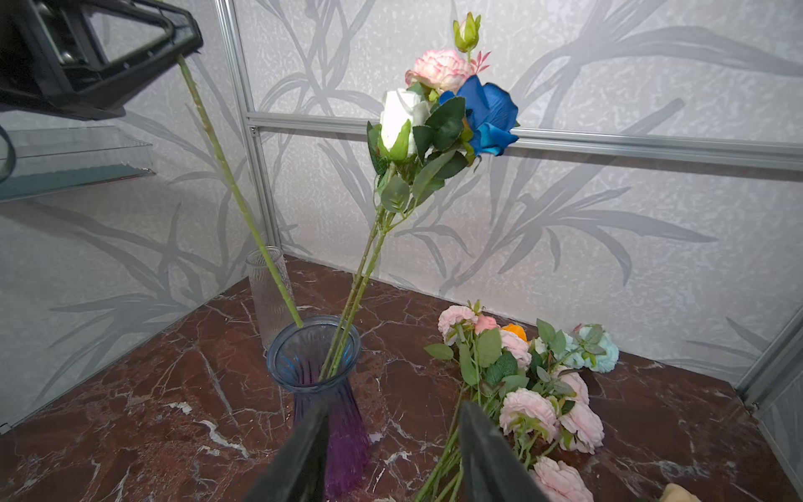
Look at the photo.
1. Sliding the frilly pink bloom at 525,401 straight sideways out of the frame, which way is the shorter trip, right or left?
right
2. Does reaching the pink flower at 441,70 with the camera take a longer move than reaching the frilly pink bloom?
no
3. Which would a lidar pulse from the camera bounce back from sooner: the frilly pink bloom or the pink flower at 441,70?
the pink flower
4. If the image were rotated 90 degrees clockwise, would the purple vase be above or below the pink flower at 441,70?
above
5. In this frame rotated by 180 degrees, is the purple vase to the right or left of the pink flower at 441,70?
right
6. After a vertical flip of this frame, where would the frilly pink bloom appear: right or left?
right
